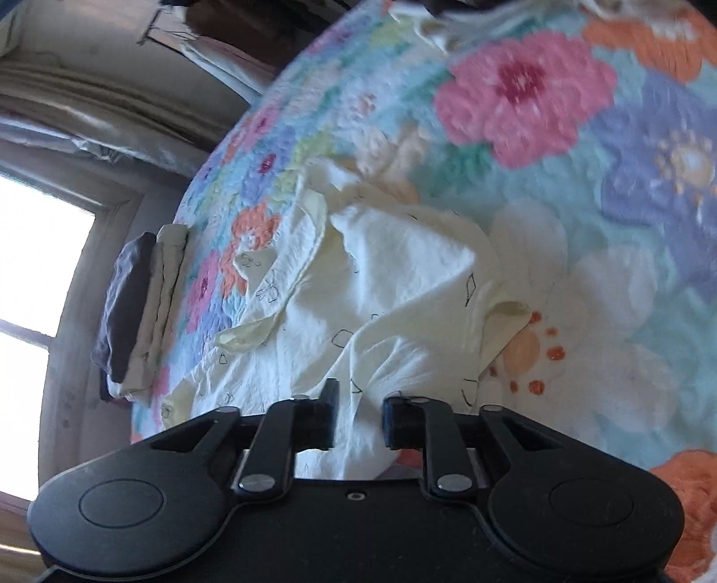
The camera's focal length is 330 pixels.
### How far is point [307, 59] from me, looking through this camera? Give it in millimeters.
Roughly 614 millimeters.

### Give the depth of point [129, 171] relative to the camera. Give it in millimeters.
Its depth is about 1270 millimeters.

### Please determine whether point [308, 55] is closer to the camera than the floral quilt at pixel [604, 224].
no

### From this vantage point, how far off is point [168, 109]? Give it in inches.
47.1 inches from the camera.

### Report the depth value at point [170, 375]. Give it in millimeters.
Close to 586 millimeters.

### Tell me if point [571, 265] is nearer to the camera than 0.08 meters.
no

